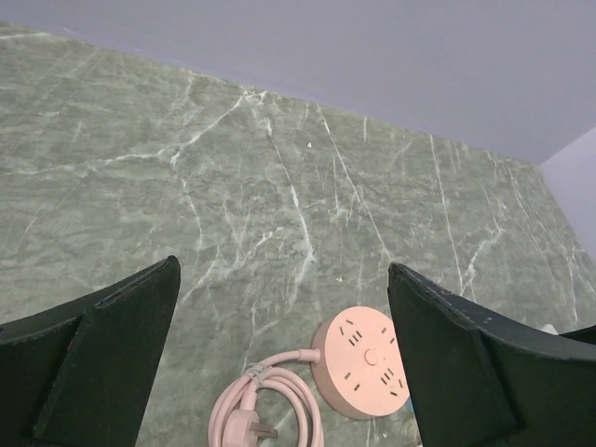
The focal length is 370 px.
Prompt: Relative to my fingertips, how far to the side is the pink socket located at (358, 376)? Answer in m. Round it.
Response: 0.06 m right

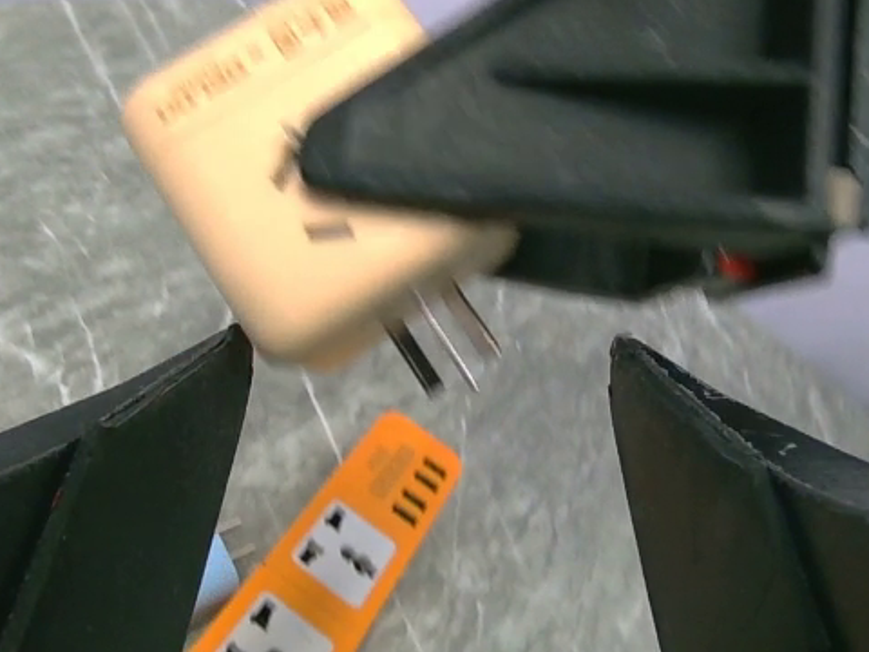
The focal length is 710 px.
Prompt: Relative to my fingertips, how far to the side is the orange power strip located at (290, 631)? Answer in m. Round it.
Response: 0.05 m left

